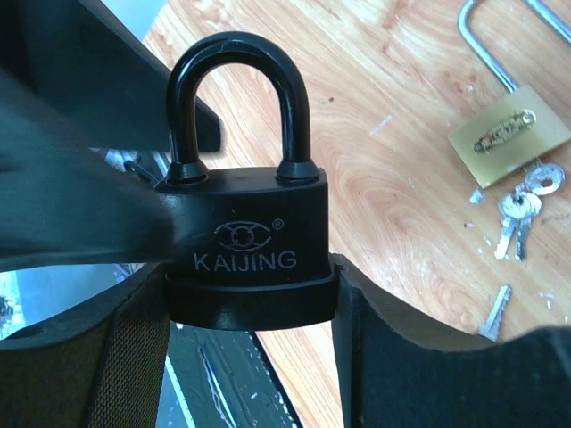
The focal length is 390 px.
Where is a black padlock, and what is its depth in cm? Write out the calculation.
Position in the image: (251, 280)
Edge pixels: (226, 32), (255, 329)
Span in pixels = √((255 - 226)² + (329 - 32)²) = 298 px
Physical span ≈ 8.4 cm
Distance from the camera = focal length × physical span / span in pixels = 390 × 8.4 / 298 = 11.0 cm
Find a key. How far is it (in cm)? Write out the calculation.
Position in the image: (534, 202)
Edge pixels: (520, 261), (533, 193)
Span in pixels = √((533 - 520)² + (261 - 193)²) = 69 px
Physical span ≈ 4.3 cm
Distance from the camera = focal length × physical span / span in pixels = 390 × 4.3 / 69 = 24.3 cm
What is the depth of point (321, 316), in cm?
11.8
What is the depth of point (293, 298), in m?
0.114
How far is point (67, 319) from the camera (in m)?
0.081
